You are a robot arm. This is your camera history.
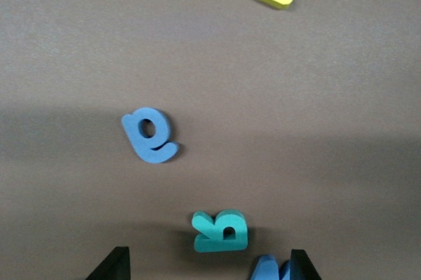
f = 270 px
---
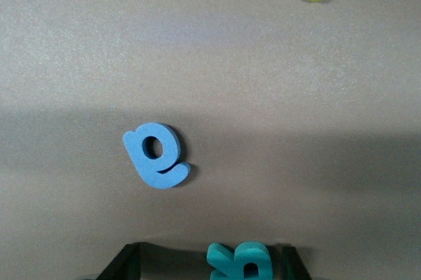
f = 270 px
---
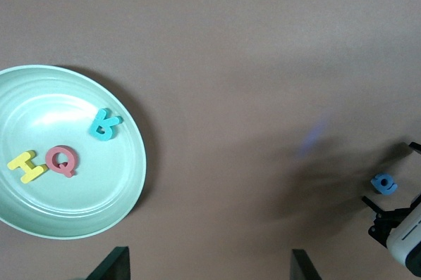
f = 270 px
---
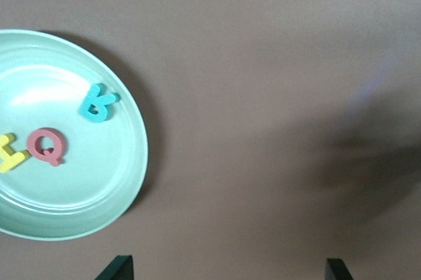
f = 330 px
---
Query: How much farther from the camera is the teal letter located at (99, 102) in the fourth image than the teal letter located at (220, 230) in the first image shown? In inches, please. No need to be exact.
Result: 5 inches
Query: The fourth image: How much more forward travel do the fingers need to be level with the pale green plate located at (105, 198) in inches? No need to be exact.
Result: 7 inches
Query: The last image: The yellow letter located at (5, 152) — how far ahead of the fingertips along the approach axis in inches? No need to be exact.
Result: 6 inches
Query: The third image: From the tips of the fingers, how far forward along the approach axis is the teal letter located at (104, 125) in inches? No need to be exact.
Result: 6 inches
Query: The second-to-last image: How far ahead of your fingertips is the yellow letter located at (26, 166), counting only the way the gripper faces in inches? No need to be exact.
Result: 6 inches
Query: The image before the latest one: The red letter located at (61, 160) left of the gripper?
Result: yes
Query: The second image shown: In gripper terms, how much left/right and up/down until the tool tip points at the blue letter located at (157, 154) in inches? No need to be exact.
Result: left 1 inch and up 3 inches
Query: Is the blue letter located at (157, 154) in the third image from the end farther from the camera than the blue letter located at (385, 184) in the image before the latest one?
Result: no
